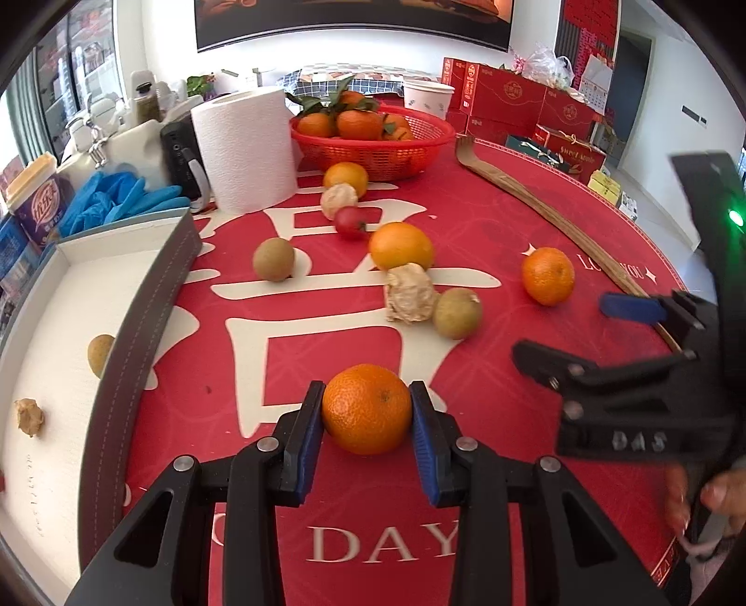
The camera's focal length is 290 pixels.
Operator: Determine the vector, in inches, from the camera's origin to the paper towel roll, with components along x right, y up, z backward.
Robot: (-3.5, 5.3, -6.3)
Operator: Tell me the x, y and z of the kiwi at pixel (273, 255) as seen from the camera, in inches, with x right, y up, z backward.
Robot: (-2.1, 1.4, -6.1)
